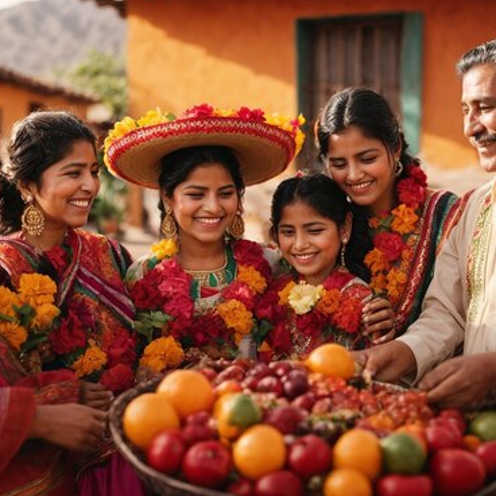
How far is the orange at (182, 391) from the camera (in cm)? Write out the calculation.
Opposite edges: (170, 373), (206, 410)
True span ≈ 17.5 cm
Span in pixels = √((206 - 170)² + (410 - 373)²) = 52 px
Focal length ≈ 740 px
Distance from the camera = focal length × true span / span in pixels = 740 × 17.5 / 52 = 249.0 cm
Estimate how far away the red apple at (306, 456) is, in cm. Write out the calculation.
Opposite edges: (287, 456), (331, 456)
True span ≈ 12.9 cm
Span in pixels = 331 - 287 = 44 px
Distance from the camera = focal length × true span / span in pixels = 740 × 12.9 / 44 = 217.0 cm
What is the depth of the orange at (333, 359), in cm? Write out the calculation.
Opposite edges: (304, 360), (356, 369)
True span ≈ 19.4 cm
Span in pixels = √((356 - 304)² + (369 - 360)²) = 53 px
Distance from the camera = focal length × true span / span in pixels = 740 × 19.4 / 53 = 270.9 cm
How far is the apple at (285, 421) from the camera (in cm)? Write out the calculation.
Opposite edges: (268, 411), (297, 429)
True span ≈ 10.6 cm
Span in pixels = √((297 - 268)² + (429 - 411)²) = 34 px
Distance from the camera = focal length × true span / span in pixels = 740 × 10.6 / 34 = 230.7 cm
